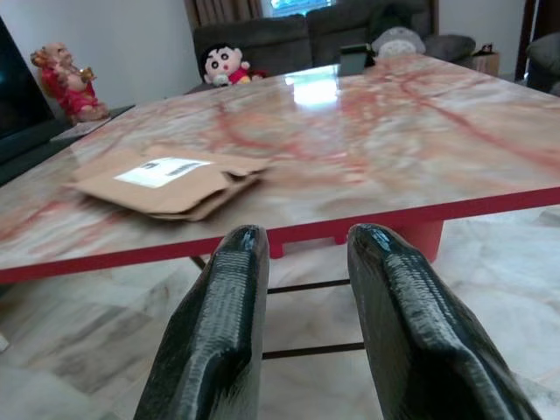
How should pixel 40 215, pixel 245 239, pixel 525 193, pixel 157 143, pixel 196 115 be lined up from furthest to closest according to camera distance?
pixel 196 115
pixel 157 143
pixel 40 215
pixel 525 193
pixel 245 239

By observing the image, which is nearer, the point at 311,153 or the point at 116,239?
the point at 116,239

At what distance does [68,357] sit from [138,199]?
1.075 meters

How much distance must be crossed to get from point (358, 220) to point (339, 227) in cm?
1.7

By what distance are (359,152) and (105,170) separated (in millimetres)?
381

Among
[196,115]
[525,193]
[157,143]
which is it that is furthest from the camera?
[196,115]

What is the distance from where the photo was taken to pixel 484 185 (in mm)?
299

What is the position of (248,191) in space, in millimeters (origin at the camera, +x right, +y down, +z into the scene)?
(-35, -18, 374)

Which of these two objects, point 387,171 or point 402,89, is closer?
point 387,171

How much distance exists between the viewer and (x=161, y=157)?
516 mm

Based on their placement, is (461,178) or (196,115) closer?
(461,178)

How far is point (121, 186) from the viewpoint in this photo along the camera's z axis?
42.0 cm

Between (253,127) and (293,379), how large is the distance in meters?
0.674

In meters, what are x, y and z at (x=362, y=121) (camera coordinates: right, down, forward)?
(0.114, -0.124, 0.510)

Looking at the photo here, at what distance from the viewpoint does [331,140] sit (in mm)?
465

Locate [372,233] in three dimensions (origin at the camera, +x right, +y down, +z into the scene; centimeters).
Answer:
(2.1, 0.6, 8.5)

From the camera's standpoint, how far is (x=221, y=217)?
0.335 m

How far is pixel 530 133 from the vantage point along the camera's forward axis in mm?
372

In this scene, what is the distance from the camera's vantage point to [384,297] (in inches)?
2.68

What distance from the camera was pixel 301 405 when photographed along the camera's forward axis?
86.1 cm

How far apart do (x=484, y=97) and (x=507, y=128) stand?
136 mm

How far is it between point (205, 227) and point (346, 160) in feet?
0.570

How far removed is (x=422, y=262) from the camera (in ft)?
0.232
